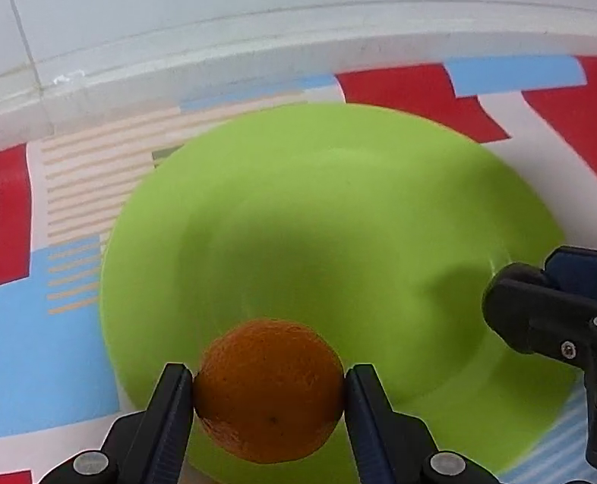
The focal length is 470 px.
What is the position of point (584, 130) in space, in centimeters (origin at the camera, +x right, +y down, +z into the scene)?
(21.9, -8.6, 30.1)

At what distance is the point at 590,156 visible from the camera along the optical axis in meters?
0.284

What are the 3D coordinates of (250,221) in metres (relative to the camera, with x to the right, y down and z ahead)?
(-0.023, -0.010, 0.225)

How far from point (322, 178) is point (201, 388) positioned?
6.12 inches

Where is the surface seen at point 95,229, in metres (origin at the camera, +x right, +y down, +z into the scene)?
(-0.106, -0.007, 0.229)

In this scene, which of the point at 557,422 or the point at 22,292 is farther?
the point at 22,292

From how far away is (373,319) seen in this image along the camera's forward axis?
19.5 centimetres

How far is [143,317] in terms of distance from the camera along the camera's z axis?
17.9cm

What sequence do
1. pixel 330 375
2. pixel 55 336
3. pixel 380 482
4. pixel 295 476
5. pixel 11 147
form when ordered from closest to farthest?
pixel 380 482 → pixel 330 375 → pixel 295 476 → pixel 55 336 → pixel 11 147

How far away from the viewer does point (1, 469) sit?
0.145 m

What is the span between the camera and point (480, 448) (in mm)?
147

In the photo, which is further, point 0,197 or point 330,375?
point 0,197

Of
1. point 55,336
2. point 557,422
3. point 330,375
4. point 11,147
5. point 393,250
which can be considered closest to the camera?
point 330,375

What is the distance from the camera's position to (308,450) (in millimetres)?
109

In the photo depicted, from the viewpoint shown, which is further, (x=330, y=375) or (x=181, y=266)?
(x=181, y=266)

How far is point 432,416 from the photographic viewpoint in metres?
0.163

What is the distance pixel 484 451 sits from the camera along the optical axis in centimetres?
14.6

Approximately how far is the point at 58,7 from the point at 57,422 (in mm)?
221

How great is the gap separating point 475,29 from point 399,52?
70 mm

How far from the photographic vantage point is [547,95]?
325 mm

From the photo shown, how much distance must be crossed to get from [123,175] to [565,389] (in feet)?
0.800

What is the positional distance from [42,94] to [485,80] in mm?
309

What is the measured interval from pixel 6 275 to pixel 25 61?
0.131 m
